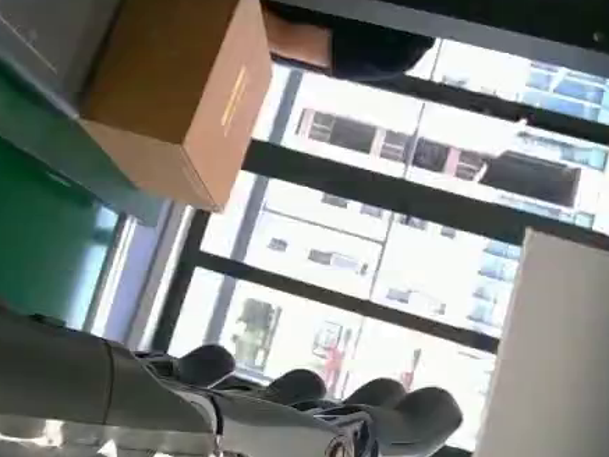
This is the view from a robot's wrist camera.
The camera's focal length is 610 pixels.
Input: What depth does the camera see pixel column 190, row 35 at?
A: 58.6 centimeters B: 10.9 centimeters C: 33.4 centimeters D: 19.1 centimeters
Output: A
Input: how far pixel column 123, row 116 from pixel column 414, row 0
A: 28.6 centimeters B: 46.1 centimeters
Output: A
Input: Which has the larger depth value, pixel column 123, row 116 or pixel column 414, row 0?
A: pixel column 123, row 116 B: pixel column 414, row 0
Output: A
Input: What depth does the camera see pixel column 142, row 70 at?
A: 85.4 centimeters B: 57.9 centimeters
Output: B
Input: Would you say pixel column 526, row 21 sits under 27 centimeters away from the camera?
A: Yes B: No
Output: B
Input: From the camera, how far is pixel column 570, row 14?
A: 5.2 centimeters B: 47.0 centimeters C: 10.9 centimeters D: 22.6 centimeters
Output: B
